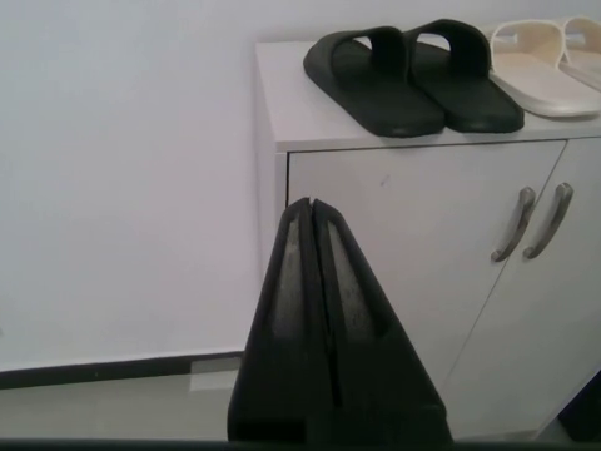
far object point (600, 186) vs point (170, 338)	Point (170, 338)
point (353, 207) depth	11.7 inches
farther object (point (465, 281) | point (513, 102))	Point (465, 281)
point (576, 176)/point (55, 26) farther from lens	Point (55, 26)
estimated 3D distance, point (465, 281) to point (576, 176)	4.9 inches
